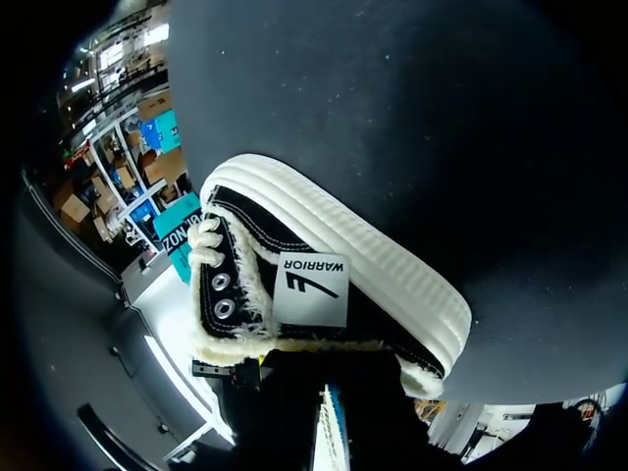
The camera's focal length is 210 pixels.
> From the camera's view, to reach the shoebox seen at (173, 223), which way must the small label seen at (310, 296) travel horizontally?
left
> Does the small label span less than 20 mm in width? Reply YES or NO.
NO
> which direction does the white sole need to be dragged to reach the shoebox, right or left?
left
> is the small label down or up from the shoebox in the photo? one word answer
down
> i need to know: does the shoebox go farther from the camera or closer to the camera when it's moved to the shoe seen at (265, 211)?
closer
